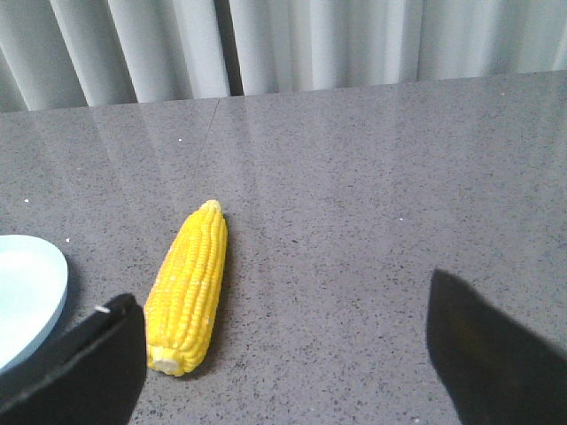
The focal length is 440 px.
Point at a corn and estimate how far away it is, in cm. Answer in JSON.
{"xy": [188, 287], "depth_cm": 31.7}
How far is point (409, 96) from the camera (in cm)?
64.9
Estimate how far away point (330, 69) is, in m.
0.69
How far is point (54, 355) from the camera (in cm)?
8.3
